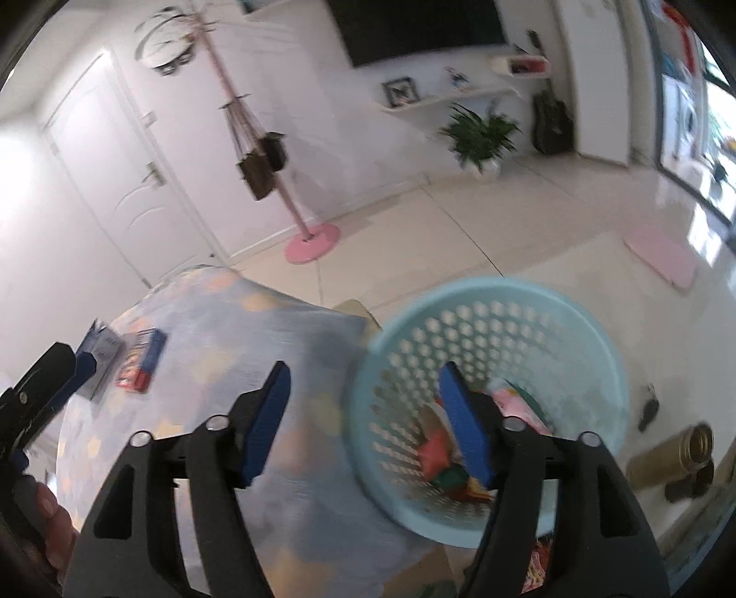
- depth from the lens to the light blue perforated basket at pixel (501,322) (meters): 0.32
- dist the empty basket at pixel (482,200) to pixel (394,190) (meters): Empty basket not visible
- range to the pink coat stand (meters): 1.76
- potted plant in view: Yes
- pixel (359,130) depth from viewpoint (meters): 1.52
